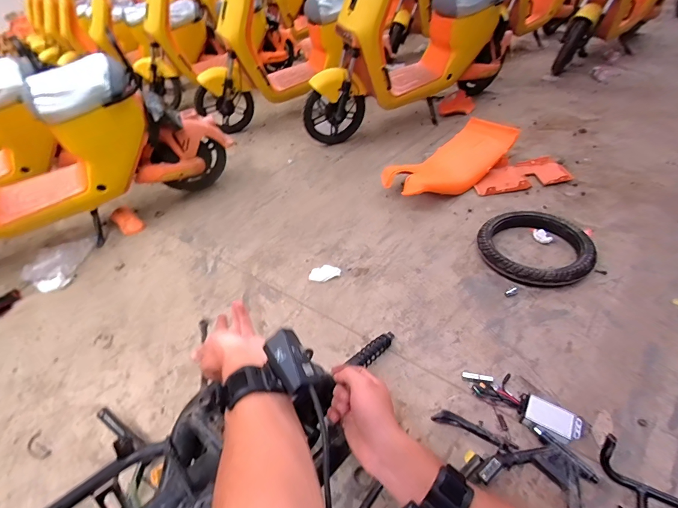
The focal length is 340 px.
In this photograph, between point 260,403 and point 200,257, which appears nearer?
point 260,403

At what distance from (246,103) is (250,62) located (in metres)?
0.27

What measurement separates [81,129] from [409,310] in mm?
1423

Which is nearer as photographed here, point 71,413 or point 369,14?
point 71,413

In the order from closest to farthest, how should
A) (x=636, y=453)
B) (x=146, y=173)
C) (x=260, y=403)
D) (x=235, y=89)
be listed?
(x=260, y=403) < (x=636, y=453) < (x=146, y=173) < (x=235, y=89)

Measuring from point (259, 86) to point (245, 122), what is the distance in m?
0.28

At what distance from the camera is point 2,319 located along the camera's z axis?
1.29 m

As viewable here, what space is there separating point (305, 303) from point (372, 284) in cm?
24.4

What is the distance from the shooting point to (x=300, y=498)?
24.9 cm

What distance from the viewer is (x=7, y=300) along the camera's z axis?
1347 mm

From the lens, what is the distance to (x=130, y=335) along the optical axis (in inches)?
45.77

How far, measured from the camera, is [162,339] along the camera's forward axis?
1143mm

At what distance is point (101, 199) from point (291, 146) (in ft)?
3.39

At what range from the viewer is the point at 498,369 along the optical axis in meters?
0.93

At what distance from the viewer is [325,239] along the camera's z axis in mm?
1419

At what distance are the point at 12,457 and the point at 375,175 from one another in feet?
5.26

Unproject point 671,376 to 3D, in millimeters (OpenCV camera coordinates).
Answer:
(862, 318, 883)

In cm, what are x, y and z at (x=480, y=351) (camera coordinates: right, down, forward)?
(40.5, 27.9, 97.6)

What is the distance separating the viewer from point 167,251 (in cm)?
150.1

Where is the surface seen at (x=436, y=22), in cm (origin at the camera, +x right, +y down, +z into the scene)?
(54.9, -131.1, 193.0)

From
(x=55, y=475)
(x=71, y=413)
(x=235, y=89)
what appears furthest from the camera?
(x=235, y=89)

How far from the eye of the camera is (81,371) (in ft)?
3.55

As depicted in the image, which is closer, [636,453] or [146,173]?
[636,453]
